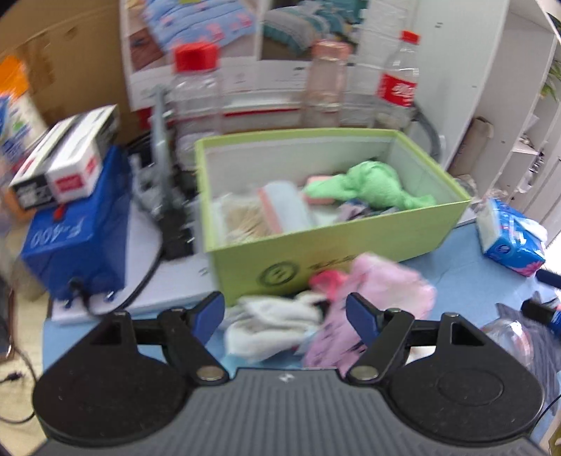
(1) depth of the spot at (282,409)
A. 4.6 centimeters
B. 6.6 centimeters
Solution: A.
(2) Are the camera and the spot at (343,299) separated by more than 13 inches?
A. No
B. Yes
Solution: A.
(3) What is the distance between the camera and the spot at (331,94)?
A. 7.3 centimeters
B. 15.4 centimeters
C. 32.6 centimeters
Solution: C.
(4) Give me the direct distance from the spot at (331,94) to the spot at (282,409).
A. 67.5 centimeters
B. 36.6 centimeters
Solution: B.
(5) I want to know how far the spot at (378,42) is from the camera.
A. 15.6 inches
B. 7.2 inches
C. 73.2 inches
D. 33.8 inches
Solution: A.
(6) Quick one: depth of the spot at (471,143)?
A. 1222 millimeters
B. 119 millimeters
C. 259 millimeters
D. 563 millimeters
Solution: D.
